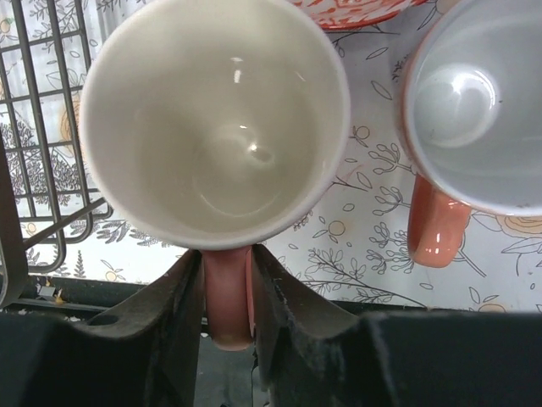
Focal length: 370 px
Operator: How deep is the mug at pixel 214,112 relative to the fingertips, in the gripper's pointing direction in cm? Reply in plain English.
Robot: Approximately 4.4 cm.
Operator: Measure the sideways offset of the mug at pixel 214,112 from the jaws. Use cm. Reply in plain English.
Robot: Looks like 0.5 cm to the left.
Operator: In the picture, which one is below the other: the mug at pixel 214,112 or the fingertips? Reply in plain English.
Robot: The fingertips appear below the mug at pixel 214,112 in the picture.
